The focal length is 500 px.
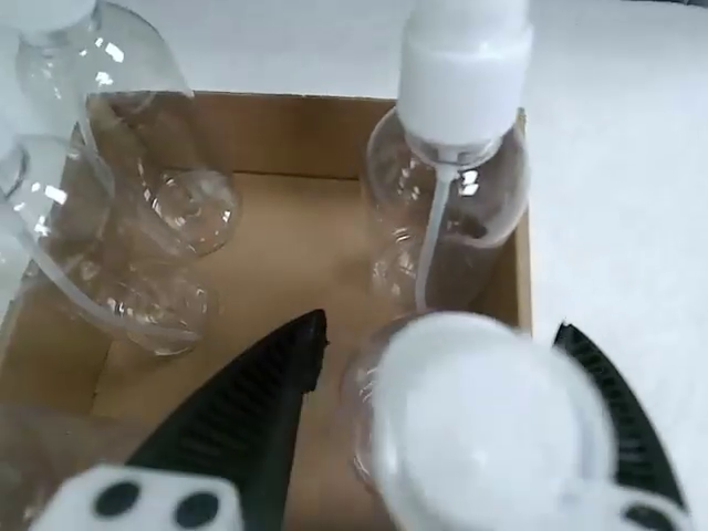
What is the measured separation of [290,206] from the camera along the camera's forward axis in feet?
0.731

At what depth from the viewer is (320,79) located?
0.251 metres

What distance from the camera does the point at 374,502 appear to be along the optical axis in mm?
177

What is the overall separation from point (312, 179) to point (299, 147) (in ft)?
0.073

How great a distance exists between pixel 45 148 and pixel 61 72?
2.1 cm

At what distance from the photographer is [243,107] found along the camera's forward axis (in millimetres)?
189

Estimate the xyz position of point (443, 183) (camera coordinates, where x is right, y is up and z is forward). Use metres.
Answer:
(0.017, 0.018, 0.110)

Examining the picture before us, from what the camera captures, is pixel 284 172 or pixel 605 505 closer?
pixel 605 505

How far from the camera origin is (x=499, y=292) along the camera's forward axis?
161mm

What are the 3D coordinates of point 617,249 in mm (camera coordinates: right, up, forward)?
(109, 7, 217)

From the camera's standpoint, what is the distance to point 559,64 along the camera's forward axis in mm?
255

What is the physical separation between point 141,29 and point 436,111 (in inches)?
3.82

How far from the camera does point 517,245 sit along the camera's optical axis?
0.152 m

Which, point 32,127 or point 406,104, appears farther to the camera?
point 32,127

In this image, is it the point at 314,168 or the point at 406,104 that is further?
the point at 314,168

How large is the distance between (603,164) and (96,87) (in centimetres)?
20.8

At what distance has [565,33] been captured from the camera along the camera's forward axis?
0.859 ft
